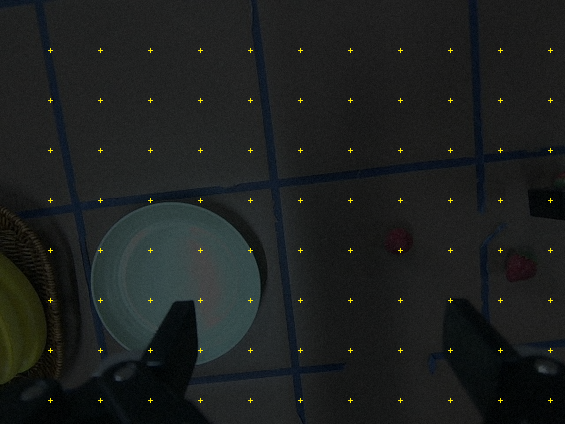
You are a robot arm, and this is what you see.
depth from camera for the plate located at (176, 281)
19.6 inches

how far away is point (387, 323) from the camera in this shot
20.0 inches

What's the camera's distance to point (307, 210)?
19.2 inches

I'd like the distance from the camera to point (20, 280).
18.2 inches

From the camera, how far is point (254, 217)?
19.3 inches

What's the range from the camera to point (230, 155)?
18.9 inches

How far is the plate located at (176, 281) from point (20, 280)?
6.7 inches

